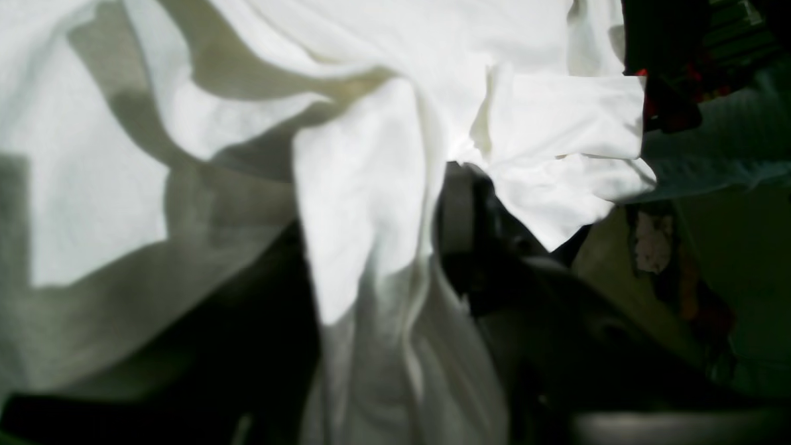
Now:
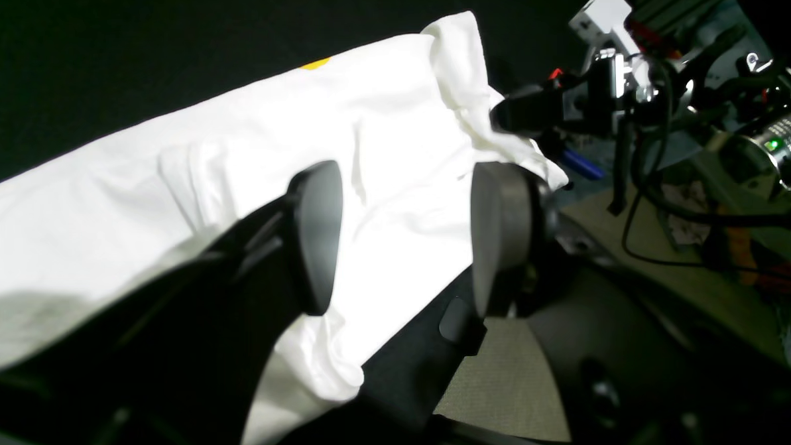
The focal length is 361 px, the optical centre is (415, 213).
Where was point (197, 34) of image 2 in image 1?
out of view
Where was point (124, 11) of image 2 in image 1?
out of view
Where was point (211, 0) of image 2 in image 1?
out of view
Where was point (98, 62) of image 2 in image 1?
out of view
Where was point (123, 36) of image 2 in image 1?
out of view
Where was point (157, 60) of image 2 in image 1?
out of view
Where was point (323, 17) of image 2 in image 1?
out of view
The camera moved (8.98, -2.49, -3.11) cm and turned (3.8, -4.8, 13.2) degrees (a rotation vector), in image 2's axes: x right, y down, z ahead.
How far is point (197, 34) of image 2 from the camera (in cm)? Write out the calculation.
Match in image 1: out of view, so can't triangulate
Depth by eye ≈ 24.0 cm
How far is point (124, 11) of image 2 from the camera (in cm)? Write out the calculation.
Match in image 1: out of view, so can't triangulate
Depth by eye ≈ 22.2 cm
